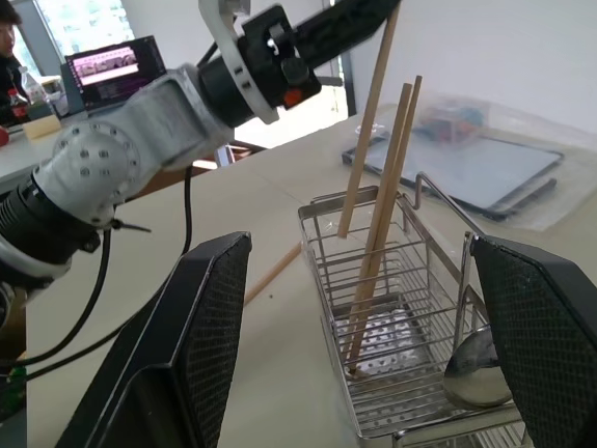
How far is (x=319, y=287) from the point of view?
0.243 metres

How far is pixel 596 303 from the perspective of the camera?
2.55 inches

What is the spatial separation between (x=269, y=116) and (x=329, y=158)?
1.663 ft

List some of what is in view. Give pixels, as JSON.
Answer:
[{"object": "clear plastic bag", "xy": [471, 166]}, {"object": "metal spoon", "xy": [476, 379]}]

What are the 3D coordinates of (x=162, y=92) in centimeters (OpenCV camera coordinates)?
(-8.7, -8.4, 26.3)

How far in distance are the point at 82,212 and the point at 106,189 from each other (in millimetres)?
22

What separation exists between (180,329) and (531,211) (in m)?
0.556

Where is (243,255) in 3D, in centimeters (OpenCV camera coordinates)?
(-1.3, 0.7, 9.6)

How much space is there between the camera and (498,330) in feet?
0.291

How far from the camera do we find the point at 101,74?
1352mm

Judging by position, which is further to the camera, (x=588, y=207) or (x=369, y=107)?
(x=588, y=207)

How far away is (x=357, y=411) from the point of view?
0.318 meters

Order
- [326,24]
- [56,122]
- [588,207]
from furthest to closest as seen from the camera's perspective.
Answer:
[56,122], [588,207], [326,24]

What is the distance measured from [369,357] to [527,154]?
1.536 ft

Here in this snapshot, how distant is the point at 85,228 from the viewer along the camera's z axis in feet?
0.901

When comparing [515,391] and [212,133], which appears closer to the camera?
[515,391]

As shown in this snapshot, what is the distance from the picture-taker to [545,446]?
0.232 feet

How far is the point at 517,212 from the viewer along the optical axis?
522mm
